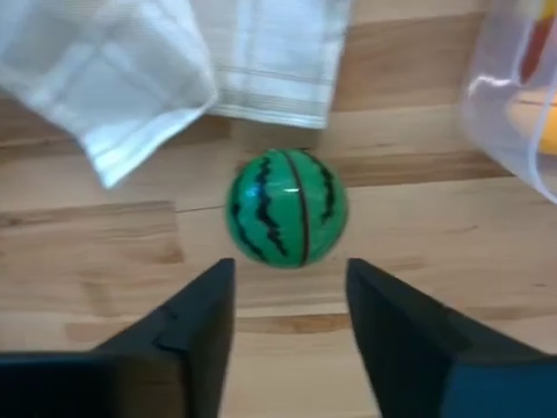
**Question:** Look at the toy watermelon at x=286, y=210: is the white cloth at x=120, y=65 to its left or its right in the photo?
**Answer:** left

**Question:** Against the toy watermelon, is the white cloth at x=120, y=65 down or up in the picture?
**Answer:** up

